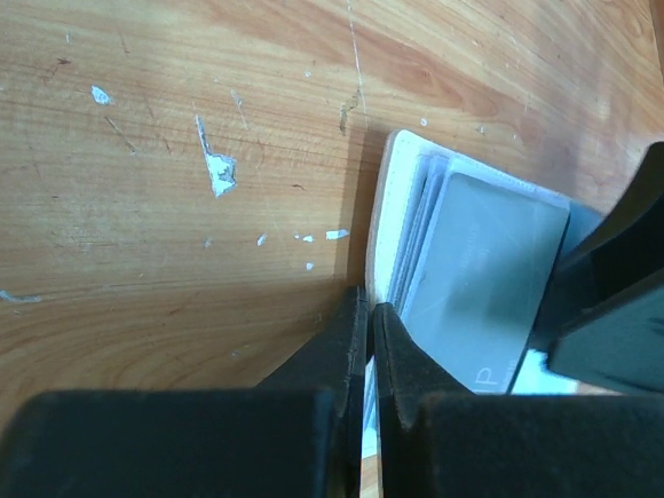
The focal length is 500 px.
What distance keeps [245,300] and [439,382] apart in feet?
0.193

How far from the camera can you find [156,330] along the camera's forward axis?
111mm

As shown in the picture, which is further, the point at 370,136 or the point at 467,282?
the point at 467,282

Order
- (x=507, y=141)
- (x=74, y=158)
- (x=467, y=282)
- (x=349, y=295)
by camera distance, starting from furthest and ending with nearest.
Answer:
(x=507, y=141) > (x=467, y=282) > (x=349, y=295) > (x=74, y=158)

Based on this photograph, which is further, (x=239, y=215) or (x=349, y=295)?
(x=349, y=295)

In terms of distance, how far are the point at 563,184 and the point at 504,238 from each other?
96 mm

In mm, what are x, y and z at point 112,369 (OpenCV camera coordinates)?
(-45, 25, 105)

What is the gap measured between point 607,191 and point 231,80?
28.8 centimetres

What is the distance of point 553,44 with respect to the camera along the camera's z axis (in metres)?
0.234

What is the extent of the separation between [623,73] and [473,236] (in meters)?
0.228

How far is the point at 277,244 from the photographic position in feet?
0.431

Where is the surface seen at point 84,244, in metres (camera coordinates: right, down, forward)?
(-0.047, -0.001, 0.099)

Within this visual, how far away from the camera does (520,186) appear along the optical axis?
0.645 ft

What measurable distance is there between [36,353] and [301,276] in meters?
0.064

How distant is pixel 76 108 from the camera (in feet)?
0.314

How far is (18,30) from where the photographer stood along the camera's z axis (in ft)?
0.290

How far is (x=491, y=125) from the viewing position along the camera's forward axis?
0.201 m

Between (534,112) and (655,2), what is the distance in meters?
0.211

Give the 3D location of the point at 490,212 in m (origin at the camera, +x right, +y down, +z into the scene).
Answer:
(0.061, -0.014, 0.185)

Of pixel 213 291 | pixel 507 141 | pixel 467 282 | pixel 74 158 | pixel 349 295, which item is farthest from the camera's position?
pixel 507 141

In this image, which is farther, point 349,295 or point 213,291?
point 349,295

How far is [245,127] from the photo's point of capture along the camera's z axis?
12.1 cm

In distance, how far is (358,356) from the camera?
0.103 meters
